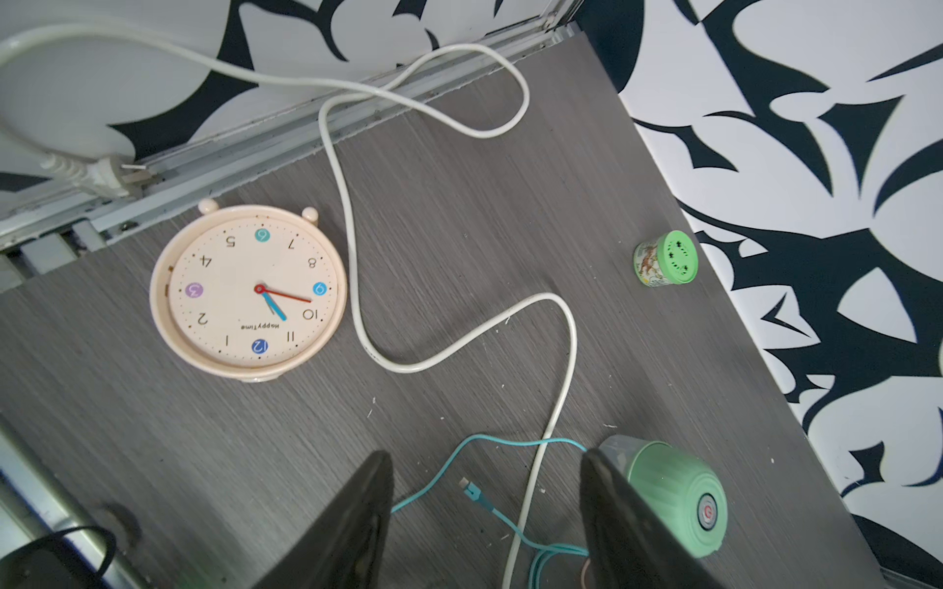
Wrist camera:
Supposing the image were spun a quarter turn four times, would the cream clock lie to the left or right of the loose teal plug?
left
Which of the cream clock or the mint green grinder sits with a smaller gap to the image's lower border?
the mint green grinder
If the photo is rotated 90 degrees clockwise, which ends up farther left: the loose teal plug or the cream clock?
the loose teal plug
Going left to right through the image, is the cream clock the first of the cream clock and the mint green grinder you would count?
yes
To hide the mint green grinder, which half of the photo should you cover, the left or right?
right
